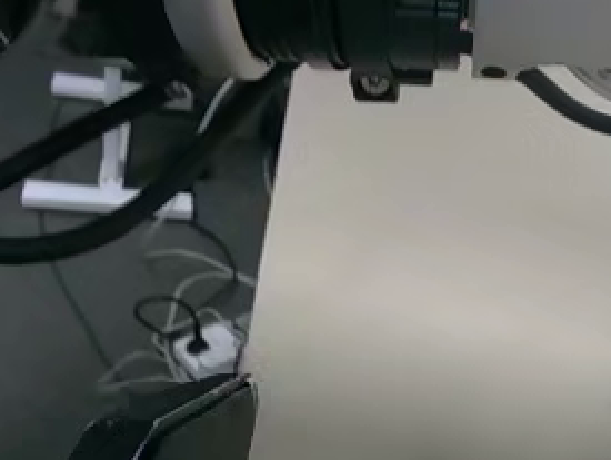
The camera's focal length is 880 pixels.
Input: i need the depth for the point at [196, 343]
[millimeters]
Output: 1222
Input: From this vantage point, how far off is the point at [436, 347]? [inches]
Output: 10.9
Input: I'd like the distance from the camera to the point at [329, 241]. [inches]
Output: 12.6
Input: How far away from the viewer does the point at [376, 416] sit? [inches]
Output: 9.8
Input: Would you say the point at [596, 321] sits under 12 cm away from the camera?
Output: no
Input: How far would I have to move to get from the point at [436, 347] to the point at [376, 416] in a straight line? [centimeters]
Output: 3.8
